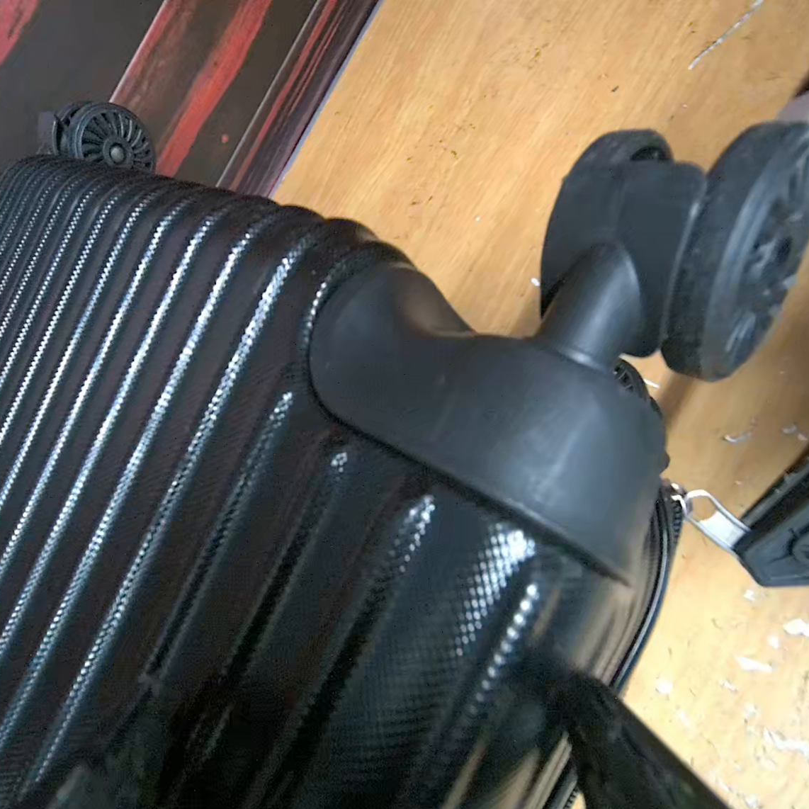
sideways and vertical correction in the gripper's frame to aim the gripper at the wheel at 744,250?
right 6.4 centimeters; up 7.7 centimeters
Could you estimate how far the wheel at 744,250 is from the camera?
roughly 7.7 centimeters
